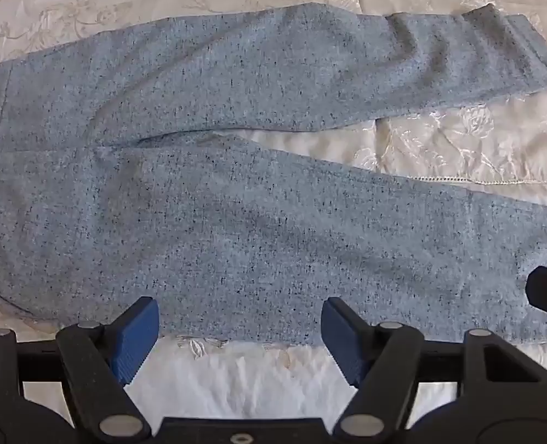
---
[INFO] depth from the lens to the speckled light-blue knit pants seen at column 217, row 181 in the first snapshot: 43.9 centimeters.
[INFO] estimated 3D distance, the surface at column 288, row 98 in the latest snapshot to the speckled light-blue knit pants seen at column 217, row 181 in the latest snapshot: 14.8 centimeters.
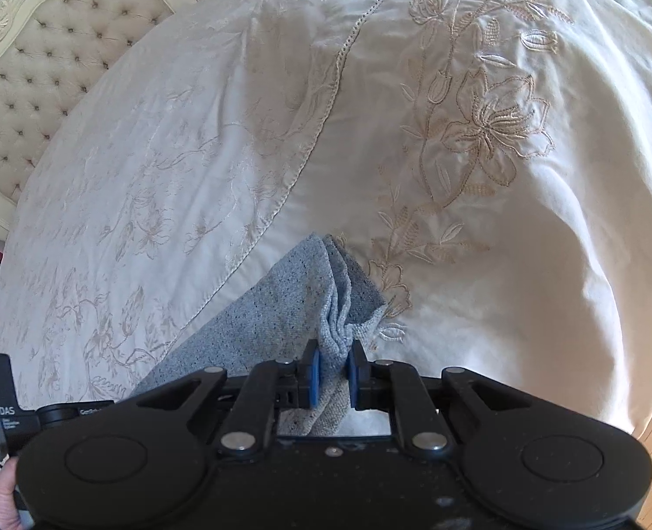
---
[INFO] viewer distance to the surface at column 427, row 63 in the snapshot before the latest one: 53.3 centimeters.
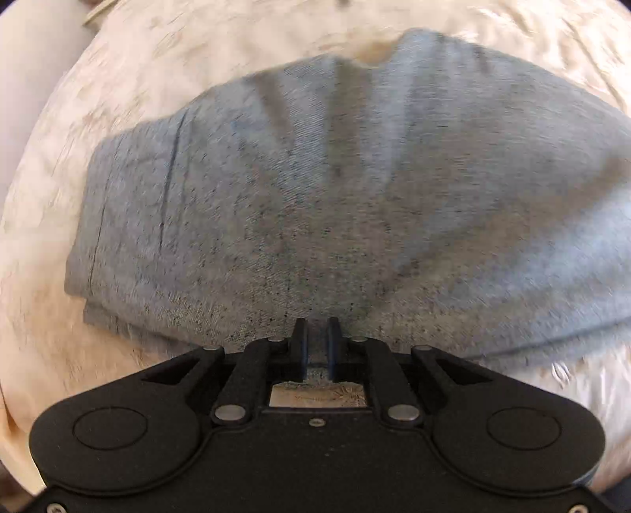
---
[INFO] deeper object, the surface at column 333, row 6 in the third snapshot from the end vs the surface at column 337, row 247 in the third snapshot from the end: The surface at column 333, row 6 in the third snapshot from the end.
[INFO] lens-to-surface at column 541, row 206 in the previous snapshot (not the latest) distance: 13.5 centimeters.
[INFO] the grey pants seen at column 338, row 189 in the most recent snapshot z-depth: 16.5 centimeters.
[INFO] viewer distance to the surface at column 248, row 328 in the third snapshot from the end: 37.5 centimeters.
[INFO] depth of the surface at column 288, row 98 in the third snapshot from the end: 49.7 centimeters.
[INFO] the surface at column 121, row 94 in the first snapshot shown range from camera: 49.9 centimeters.
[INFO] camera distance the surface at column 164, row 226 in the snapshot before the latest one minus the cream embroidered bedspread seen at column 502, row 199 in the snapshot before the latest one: 26.0 centimeters.
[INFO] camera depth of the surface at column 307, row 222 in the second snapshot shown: 28.7 centimeters.
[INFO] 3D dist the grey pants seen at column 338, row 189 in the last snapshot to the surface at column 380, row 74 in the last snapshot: 8.9 centimeters.
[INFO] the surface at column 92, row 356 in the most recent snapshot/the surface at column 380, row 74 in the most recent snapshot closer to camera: The surface at column 380, row 74 in the most recent snapshot.
